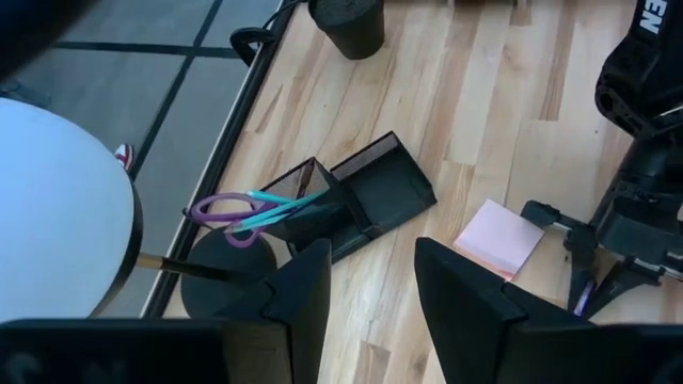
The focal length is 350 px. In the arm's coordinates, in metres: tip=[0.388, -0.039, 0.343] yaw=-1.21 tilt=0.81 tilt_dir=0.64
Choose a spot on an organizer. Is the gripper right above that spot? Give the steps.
Organizer: pixel (376, 191)
Where the gripper would land: (434, 325)
Offset right in the picture ≈ -0.063 m
Offset up in the picture ≈ 0.182 m
Picture right, in the arm's axes = (cos(yaw), sin(yaw)) = (cos(-1.21), sin(-1.21)) = (0.353, -0.936)
Picture up, in the arm's axes = (-sin(yaw), cos(yaw)) = (0.936, 0.353)
Move = offset right * picture right + offset up * picture up = -0.063 * (0.353, -0.936) + 0.182 * (0.936, 0.353) = (0.148, 0.123) m
New position = tip + move = (0.388, -0.039) + (0.148, 0.123) = (0.536, 0.084) m
Length of the move = sqrt(0.148^2 + 0.123^2) = 0.192 m
Lined up (within 0.02 m)? 0.192 >= 0.02, so no
